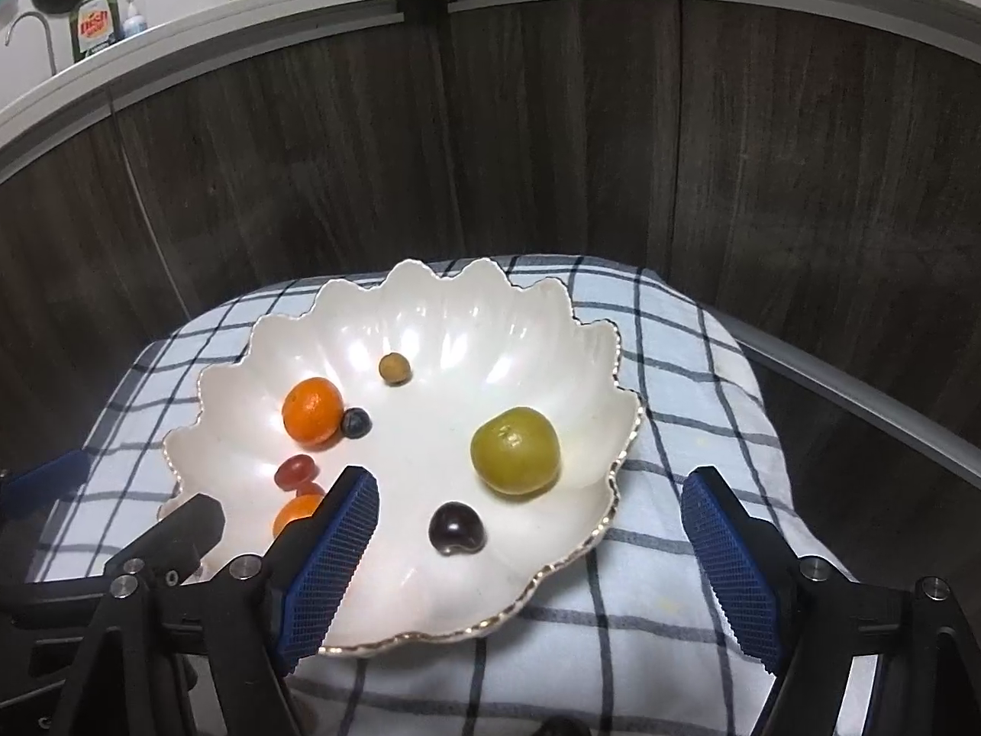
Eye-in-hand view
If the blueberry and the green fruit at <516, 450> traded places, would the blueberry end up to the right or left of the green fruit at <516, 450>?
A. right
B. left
A

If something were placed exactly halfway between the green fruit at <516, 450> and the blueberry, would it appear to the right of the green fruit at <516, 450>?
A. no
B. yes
A

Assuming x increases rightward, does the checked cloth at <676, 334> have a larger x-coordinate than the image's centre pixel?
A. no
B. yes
B

